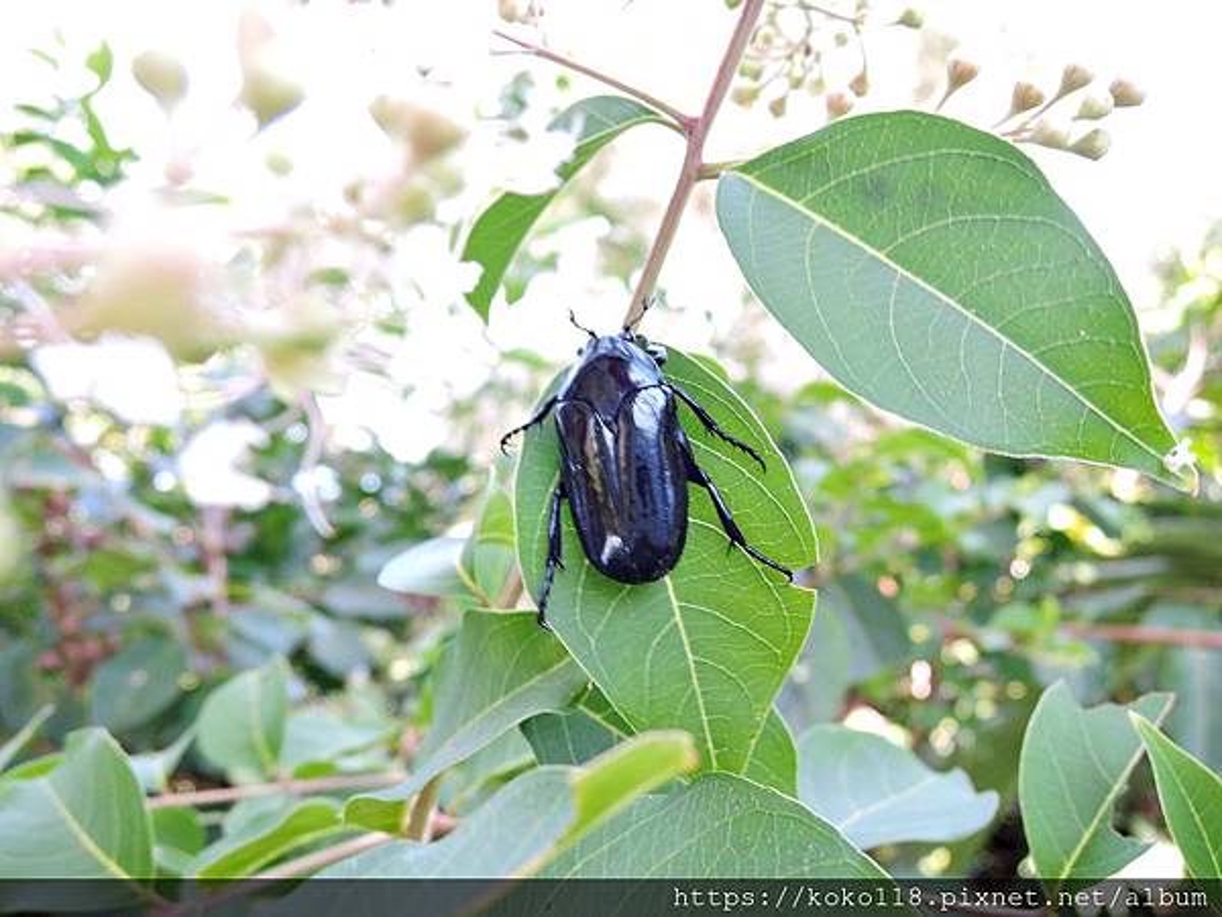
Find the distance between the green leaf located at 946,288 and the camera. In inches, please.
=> ~6.3 inches
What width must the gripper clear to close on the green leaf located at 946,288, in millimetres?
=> ~27 millimetres
